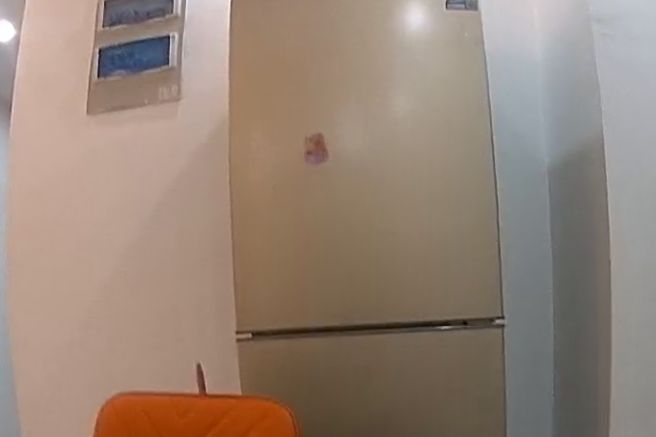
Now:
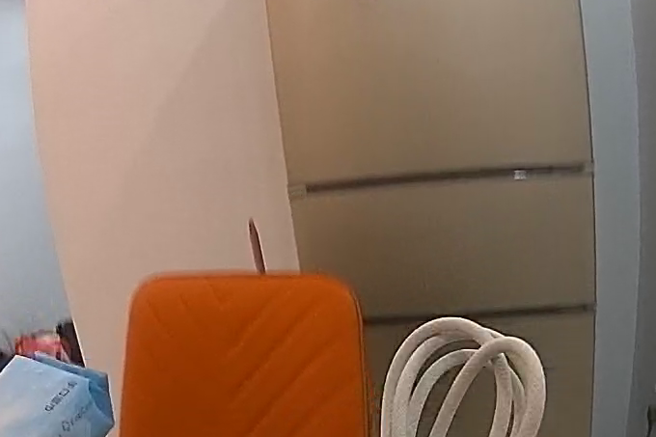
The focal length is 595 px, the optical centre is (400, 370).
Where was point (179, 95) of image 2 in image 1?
[141, 241]
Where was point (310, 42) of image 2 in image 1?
[264, 204]
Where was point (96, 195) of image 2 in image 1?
[57, 326]
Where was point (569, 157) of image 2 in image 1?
[482, 312]
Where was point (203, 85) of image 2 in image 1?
[163, 234]
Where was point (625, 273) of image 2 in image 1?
[540, 422]
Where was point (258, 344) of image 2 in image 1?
out of view
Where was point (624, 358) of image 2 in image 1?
out of view
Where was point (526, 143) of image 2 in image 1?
[444, 299]
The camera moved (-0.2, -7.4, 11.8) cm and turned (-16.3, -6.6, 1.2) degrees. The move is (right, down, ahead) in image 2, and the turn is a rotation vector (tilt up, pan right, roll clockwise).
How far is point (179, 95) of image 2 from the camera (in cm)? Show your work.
Match in image 1: (141, 241)
Lens distortion: too large to triangulate
Depth ≈ 136.6 cm
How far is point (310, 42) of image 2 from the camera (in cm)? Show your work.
Match in image 1: (264, 204)
Lens distortion: too large to triangulate
Depth ≈ 85.2 cm
